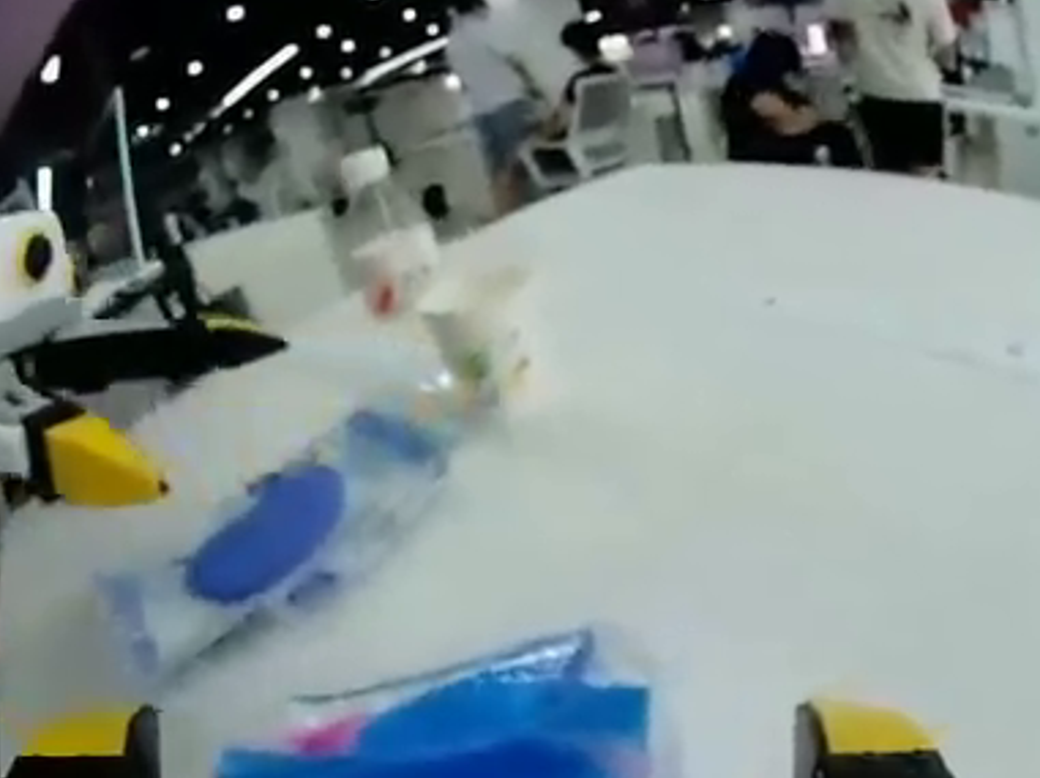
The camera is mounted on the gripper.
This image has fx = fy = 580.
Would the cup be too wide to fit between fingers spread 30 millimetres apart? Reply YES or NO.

YES.

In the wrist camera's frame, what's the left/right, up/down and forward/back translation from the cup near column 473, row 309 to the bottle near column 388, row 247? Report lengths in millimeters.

Left: 54 millimetres, up: 56 millimetres and forward: 47 millimetres.

